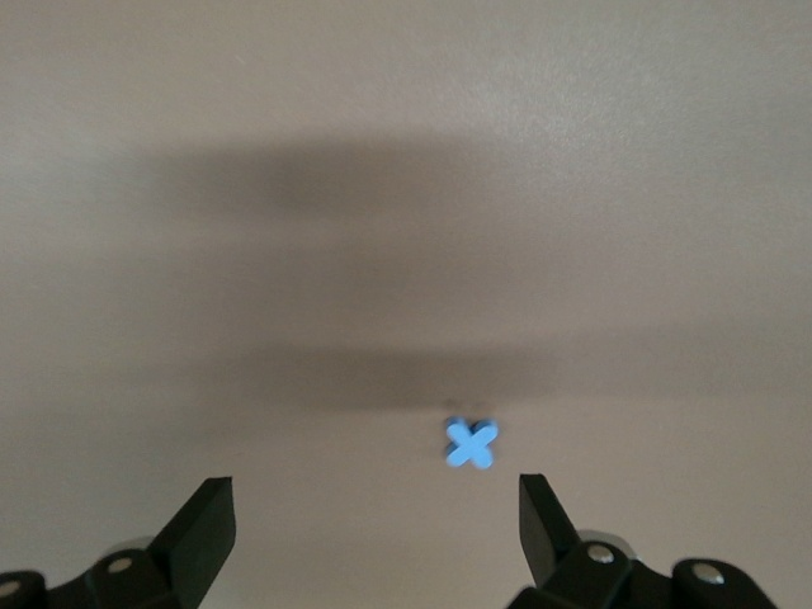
how far r the fingers from the blue cross-shaped letter
=> 8.8 centimetres
